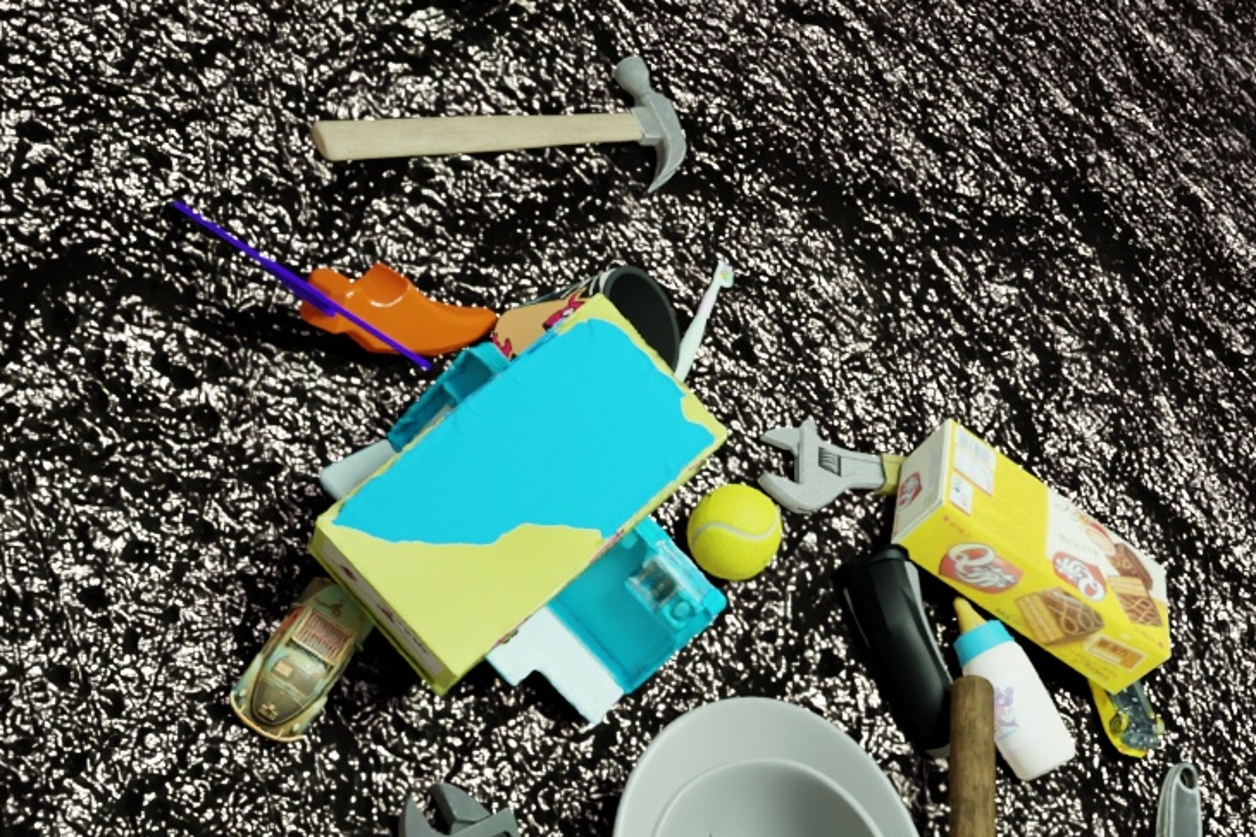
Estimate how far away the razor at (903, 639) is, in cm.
115.0
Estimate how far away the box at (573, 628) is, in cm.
96.1
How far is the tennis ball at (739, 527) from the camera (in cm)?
109.9
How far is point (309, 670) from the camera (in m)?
0.864
